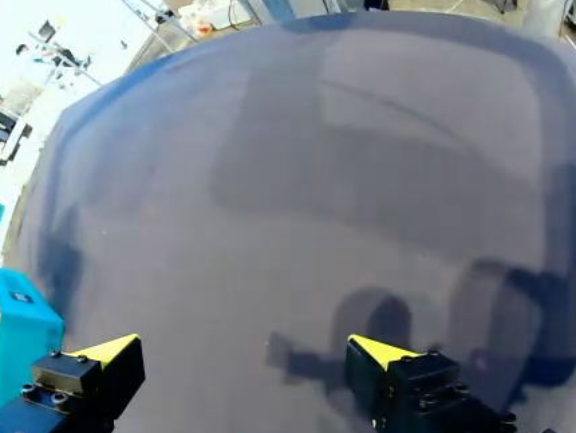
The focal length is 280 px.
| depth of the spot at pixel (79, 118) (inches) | 26 |
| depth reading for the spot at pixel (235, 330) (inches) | 11 |
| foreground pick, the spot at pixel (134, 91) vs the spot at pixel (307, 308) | spot at pixel (307, 308) |
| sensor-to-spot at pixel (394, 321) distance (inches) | 9 |
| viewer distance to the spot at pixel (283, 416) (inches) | 9 |
